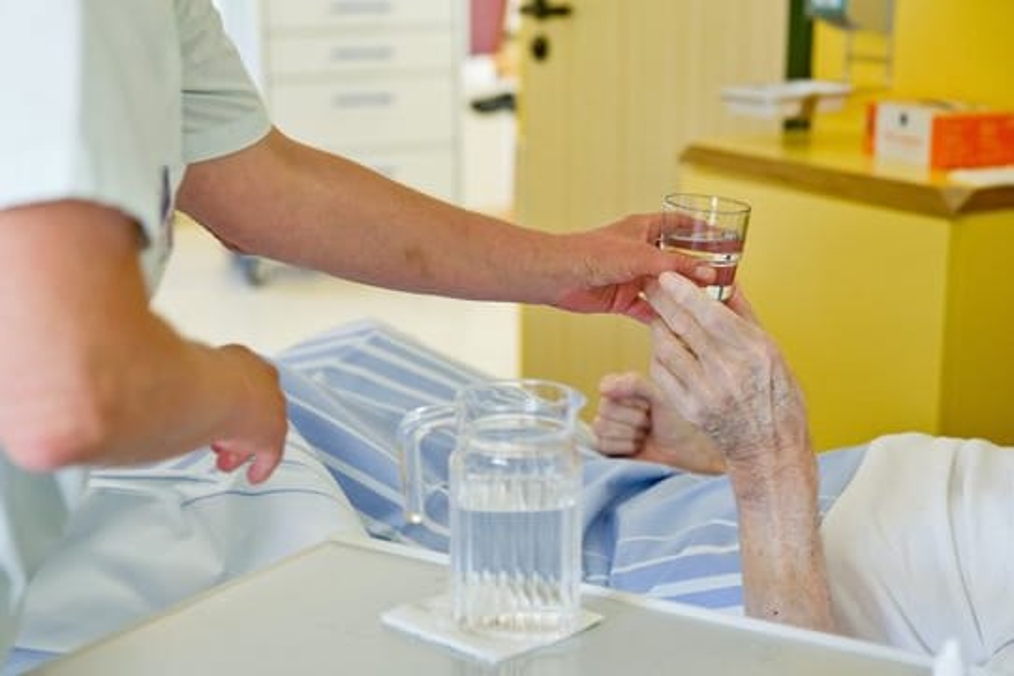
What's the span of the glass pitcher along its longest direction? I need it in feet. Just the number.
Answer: 0.6
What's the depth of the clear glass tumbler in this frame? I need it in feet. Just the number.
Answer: 8.0
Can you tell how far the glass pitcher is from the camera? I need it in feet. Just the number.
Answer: 6.4
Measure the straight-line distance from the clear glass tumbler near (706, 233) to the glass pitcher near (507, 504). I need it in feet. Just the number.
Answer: 1.8
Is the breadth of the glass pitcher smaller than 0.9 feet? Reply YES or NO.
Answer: YES
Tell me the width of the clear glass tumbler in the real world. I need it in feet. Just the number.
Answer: 0.3
